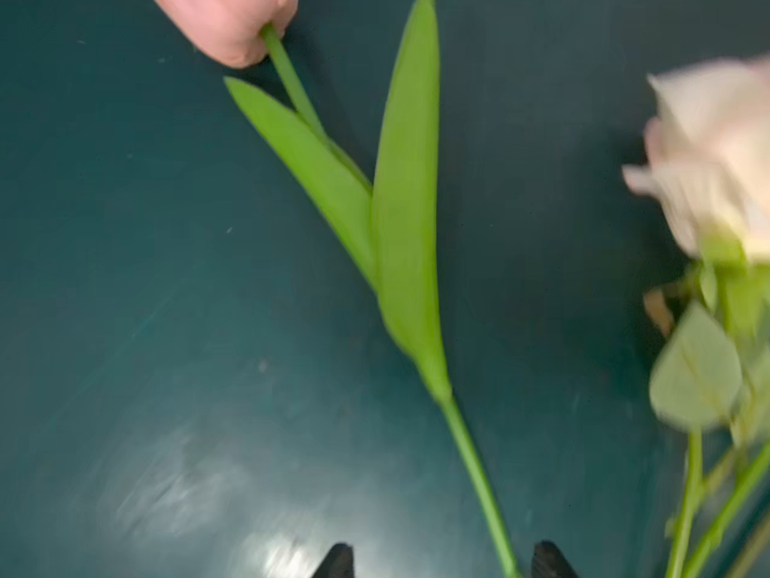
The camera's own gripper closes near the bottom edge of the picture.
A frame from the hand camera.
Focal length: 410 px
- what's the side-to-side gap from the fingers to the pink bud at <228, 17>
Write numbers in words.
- Left six centimetres.
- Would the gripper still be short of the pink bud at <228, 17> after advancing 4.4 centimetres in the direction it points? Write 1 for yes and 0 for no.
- 1
